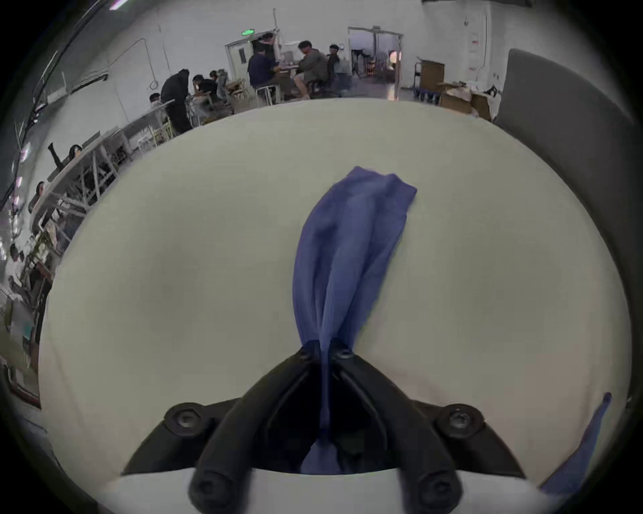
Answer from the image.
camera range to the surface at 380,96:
123.2 inches
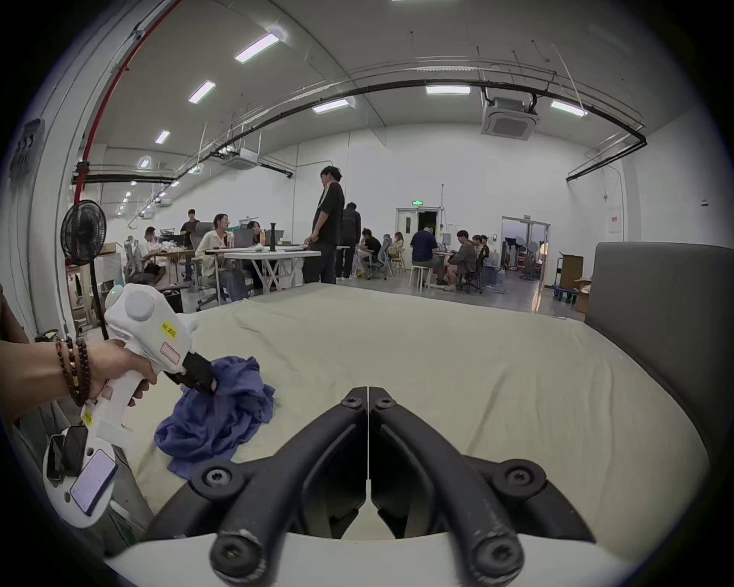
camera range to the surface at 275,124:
233.8 inches
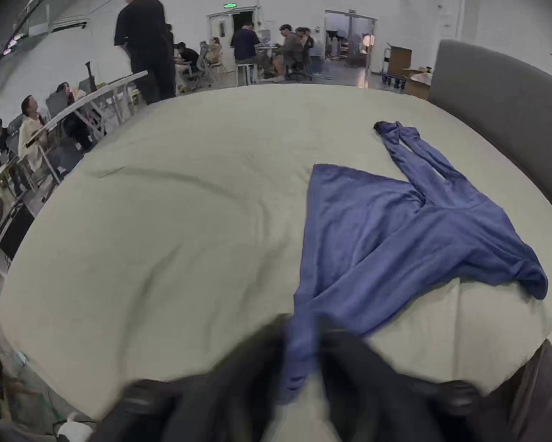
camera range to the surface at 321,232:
11.2 inches
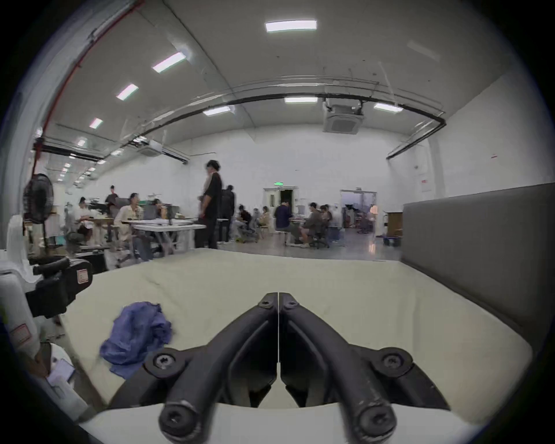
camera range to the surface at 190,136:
302.8 inches
